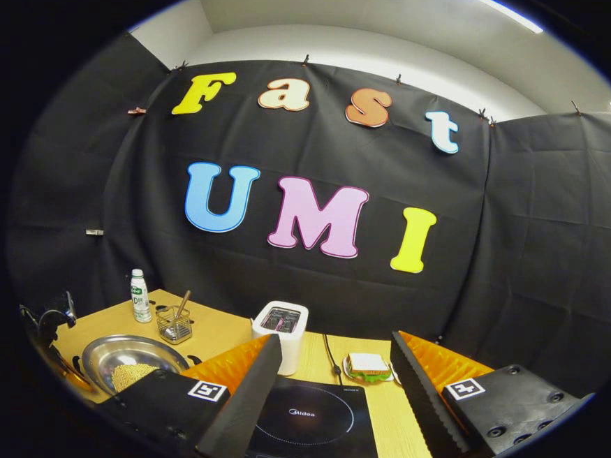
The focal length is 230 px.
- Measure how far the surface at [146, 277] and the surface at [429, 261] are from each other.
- roughly 1324 millimeters
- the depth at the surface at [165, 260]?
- Looks like 885 millimeters.
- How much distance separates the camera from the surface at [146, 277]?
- 857 millimeters or so.
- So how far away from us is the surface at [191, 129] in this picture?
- Around 873 millimeters.
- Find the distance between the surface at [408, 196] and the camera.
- 920 millimeters from the camera.
